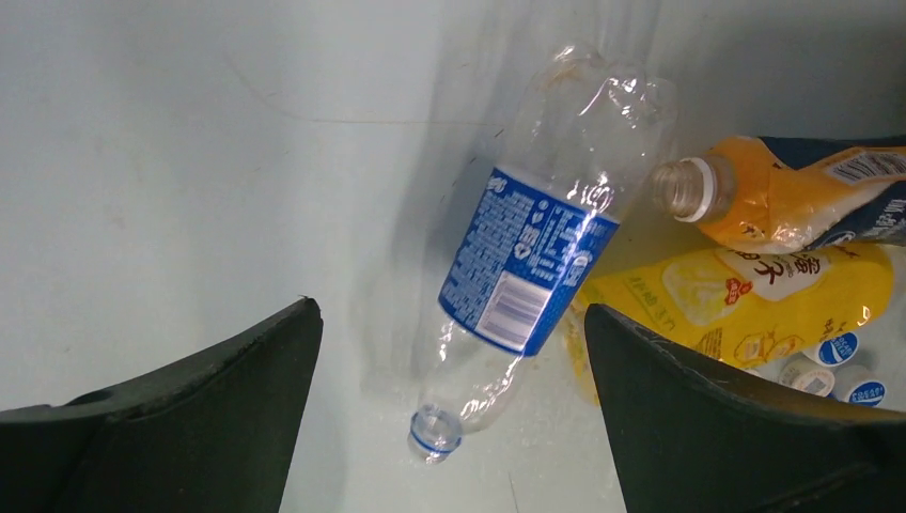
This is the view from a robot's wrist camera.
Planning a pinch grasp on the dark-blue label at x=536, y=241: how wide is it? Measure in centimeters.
5.8 centimeters
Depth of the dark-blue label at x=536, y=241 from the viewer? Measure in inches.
8.1 inches
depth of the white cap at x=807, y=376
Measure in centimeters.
30.0 centimeters
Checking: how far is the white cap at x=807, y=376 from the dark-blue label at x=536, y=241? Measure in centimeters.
23.4 centimeters
